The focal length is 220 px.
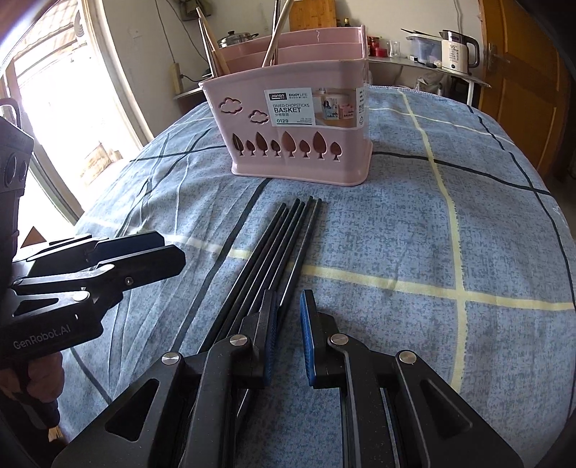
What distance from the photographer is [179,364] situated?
0.205 feet

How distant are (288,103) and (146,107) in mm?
1362

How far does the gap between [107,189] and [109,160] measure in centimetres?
392.4

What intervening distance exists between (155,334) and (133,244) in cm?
6.6

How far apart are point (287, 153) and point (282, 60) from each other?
0.305 ft

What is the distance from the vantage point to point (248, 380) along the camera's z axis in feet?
0.21

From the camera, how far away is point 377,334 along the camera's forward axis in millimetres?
106

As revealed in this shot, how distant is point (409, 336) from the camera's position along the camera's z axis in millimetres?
100

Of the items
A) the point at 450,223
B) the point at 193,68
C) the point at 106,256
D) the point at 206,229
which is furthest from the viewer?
the point at 193,68

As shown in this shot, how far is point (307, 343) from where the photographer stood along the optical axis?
0.08m

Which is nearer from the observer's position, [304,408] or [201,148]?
[304,408]

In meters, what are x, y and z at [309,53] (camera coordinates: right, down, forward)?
(0.020, -0.162, 0.139)

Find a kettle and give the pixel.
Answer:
(459,52)

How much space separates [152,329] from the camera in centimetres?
13.1

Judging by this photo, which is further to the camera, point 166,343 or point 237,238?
point 237,238

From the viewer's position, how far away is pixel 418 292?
11.4 centimetres

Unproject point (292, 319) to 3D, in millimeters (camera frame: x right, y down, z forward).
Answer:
(3, 45, 123)

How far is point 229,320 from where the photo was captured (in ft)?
0.42
